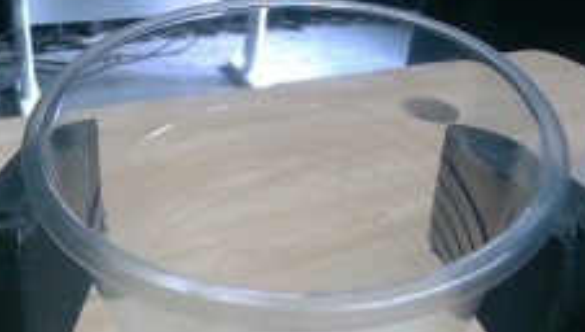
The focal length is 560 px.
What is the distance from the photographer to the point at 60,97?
0.267ft

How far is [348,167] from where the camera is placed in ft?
0.430

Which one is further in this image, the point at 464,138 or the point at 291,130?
the point at 291,130

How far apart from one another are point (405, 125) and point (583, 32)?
5.120ft

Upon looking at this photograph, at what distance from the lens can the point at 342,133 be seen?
5.04 inches

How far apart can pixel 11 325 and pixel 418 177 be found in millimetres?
80

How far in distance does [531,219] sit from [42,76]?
6.249 ft

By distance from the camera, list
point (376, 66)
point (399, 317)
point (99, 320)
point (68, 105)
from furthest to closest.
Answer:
point (99, 320) > point (376, 66) > point (68, 105) > point (399, 317)

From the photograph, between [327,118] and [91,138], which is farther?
[327,118]

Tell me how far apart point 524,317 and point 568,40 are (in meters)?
1.616

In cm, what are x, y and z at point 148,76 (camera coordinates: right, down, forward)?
(-2.7, -1.7, 10.2)

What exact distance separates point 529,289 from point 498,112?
0.027 metres

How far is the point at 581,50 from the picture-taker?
150.1 centimetres

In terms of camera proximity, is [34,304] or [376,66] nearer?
[34,304]

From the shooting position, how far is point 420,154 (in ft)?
0.379

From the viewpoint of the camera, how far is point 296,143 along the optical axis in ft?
0.429

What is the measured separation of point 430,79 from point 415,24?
10mm

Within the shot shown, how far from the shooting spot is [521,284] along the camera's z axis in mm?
83

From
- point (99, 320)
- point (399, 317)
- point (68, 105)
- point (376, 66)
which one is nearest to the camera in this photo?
point (399, 317)

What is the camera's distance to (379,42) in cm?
10.8

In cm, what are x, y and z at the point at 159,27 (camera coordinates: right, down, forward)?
(-2.4, -2.5, 9.9)

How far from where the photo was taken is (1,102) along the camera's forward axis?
1580mm

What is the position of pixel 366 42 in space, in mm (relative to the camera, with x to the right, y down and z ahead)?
(14, -24, 110)
